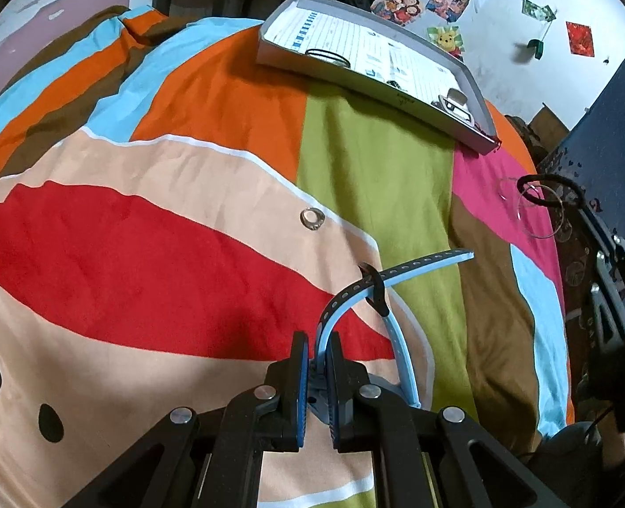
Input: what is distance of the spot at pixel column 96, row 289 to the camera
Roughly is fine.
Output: 15 cm
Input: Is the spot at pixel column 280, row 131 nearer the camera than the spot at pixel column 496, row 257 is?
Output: yes
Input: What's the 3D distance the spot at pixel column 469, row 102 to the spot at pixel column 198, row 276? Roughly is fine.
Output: 48 cm
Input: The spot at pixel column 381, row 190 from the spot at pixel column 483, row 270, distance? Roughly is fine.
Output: 17 cm
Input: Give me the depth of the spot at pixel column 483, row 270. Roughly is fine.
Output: 29 cm
